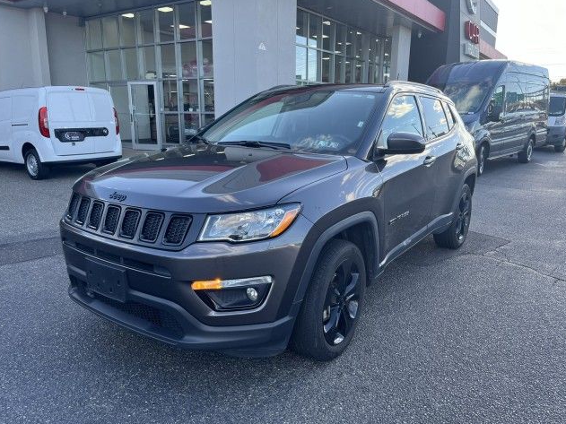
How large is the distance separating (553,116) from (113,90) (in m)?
16.4

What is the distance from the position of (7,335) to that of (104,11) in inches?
581

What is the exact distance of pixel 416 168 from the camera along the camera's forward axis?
12.8 feet

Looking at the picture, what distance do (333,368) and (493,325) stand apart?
4.75ft

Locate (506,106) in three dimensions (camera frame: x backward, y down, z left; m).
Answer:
(-11.27, -2.56, -5.41)

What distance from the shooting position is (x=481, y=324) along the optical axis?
3.59 metres

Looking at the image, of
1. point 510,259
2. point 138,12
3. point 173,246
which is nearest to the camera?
point 173,246

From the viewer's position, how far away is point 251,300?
8.07 feet

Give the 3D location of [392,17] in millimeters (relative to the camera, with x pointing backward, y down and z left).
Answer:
(-16871, -7050, -3963)

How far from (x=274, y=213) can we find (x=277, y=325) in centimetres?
61

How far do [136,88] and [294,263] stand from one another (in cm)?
1466

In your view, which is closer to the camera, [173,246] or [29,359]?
[173,246]

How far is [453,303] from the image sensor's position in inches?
156

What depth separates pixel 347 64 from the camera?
64.5 ft

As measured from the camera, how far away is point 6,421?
243cm

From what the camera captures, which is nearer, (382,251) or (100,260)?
(100,260)

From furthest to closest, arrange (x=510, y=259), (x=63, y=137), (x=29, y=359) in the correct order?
(x=63, y=137), (x=510, y=259), (x=29, y=359)

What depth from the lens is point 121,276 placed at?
2540mm

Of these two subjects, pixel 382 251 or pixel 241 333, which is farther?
pixel 382 251

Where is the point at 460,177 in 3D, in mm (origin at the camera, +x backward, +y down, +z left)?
(-4971, -373, -1896)

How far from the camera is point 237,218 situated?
95.3 inches

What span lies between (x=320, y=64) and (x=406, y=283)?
14.4 metres

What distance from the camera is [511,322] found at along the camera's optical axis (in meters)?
3.64
